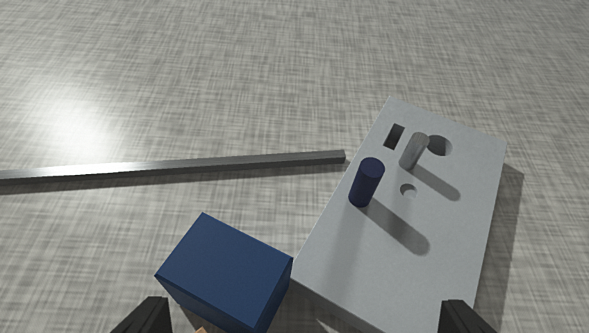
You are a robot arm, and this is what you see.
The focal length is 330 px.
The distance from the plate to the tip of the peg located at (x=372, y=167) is 38 millimetres.
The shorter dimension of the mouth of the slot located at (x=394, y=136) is 10 millimetres.
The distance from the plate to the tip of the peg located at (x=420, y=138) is 30 millimetres.
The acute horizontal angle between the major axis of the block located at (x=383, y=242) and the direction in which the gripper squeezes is 62°.
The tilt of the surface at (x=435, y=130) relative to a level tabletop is 0°.
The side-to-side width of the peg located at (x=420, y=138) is 13 millimetres.
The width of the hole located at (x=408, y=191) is 14 millimetres.
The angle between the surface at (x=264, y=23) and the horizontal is 0°.
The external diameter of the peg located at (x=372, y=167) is 16 millimetres.
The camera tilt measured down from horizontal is 54°.
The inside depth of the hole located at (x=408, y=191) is 4 millimetres.
